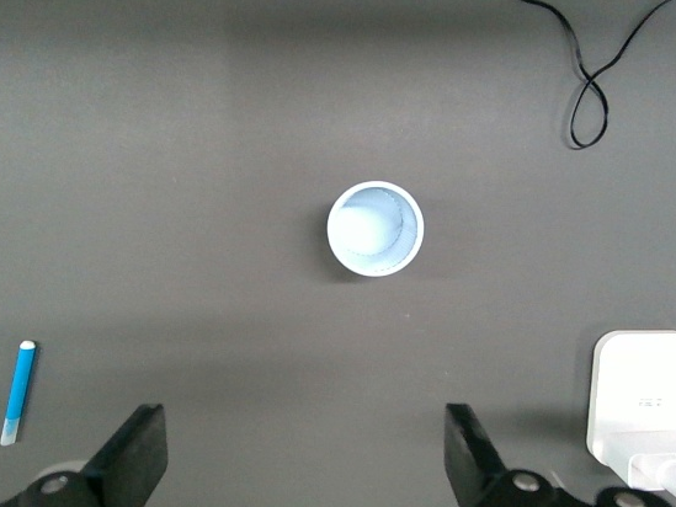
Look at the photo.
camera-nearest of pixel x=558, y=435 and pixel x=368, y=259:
pixel x=368, y=259
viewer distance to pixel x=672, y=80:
53 cm
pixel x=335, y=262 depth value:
55 cm
